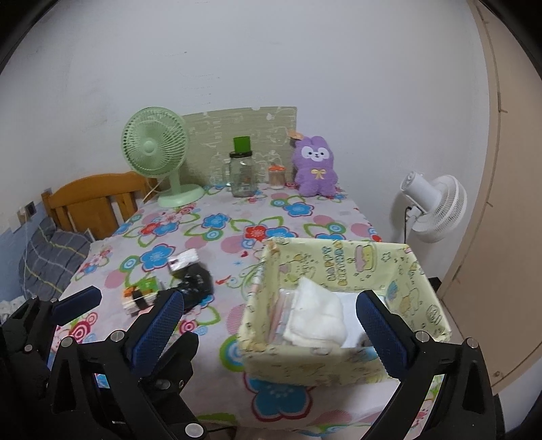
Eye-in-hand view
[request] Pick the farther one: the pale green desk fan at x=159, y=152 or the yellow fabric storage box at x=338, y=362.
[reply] pale green desk fan
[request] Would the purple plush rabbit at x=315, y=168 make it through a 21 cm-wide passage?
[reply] yes
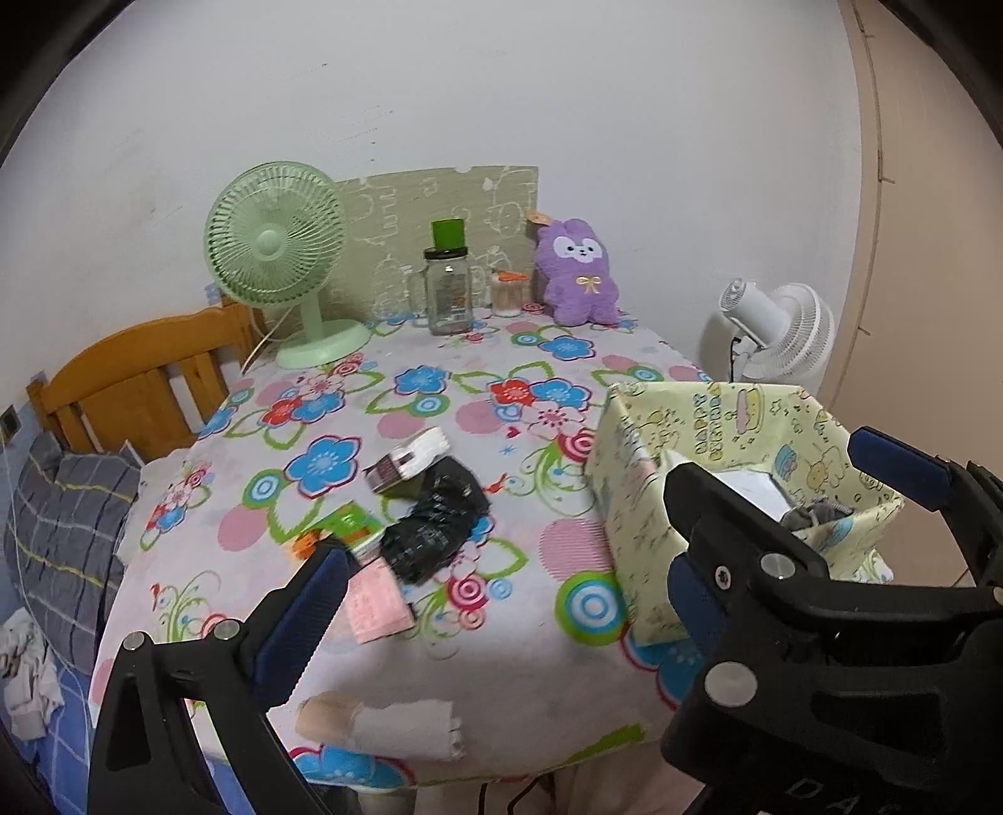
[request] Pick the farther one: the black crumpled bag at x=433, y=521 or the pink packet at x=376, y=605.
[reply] black crumpled bag
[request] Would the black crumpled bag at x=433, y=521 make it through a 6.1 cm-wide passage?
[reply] yes
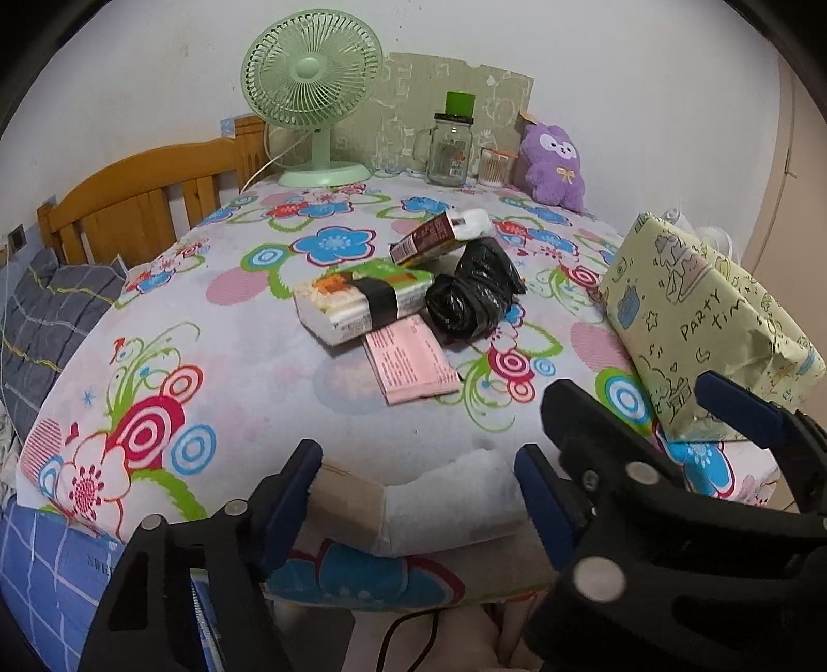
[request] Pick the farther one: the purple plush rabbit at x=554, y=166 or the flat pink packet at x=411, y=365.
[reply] purple plush rabbit
